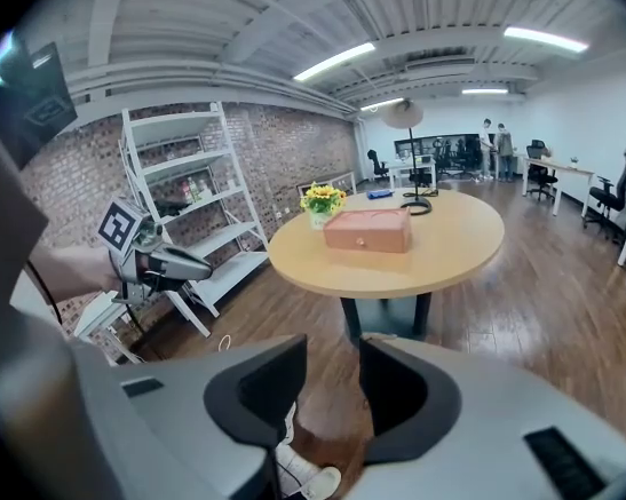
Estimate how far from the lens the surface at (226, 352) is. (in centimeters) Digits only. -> 7.5
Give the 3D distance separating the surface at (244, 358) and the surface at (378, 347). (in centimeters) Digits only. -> 6.7
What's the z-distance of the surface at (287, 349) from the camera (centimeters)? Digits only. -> 8.6
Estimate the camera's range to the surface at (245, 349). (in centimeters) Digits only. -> 8.1
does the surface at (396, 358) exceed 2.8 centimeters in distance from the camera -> yes
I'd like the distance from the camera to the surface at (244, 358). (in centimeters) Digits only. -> 7.2
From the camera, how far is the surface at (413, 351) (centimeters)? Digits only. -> 6.8
